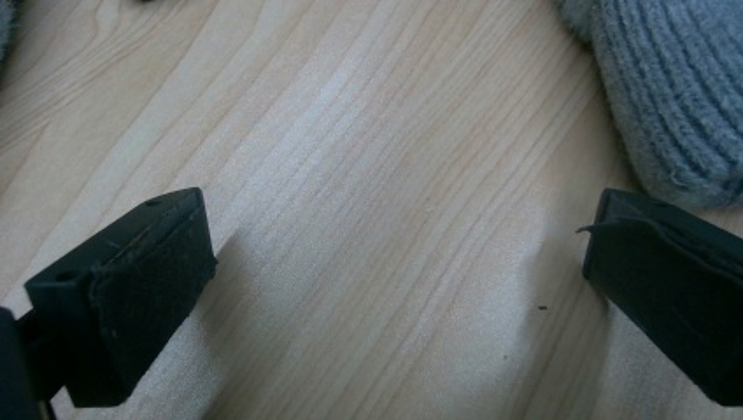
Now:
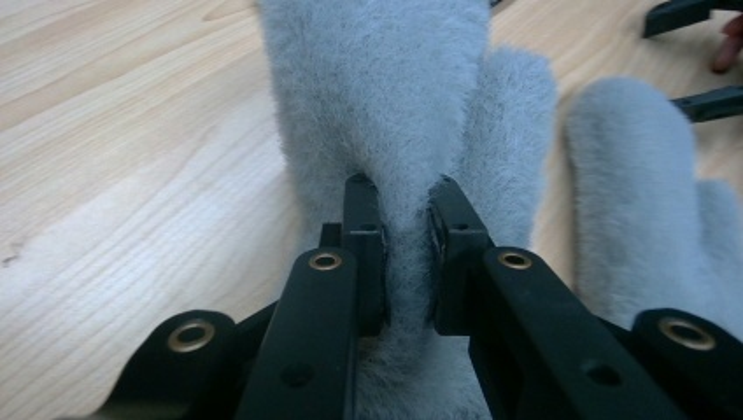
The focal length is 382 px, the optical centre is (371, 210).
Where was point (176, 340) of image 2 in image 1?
on the gripper
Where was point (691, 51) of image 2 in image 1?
out of view
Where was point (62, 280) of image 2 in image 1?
out of view
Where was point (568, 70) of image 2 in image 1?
out of view
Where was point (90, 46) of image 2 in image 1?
out of view
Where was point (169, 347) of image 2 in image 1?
on the gripper
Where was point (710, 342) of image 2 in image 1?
on the gripper
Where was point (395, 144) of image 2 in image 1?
out of view
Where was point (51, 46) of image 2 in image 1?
out of view
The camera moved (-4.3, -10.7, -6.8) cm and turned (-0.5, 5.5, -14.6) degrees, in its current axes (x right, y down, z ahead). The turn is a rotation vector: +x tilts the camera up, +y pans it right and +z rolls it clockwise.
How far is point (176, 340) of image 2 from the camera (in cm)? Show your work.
Same point in image 1: it moves with the camera, so can't triangulate
Depth ≈ 5.9 cm
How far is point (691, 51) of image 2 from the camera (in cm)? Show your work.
Same point in image 1: out of view, so can't triangulate
Depth ≈ 30.7 cm
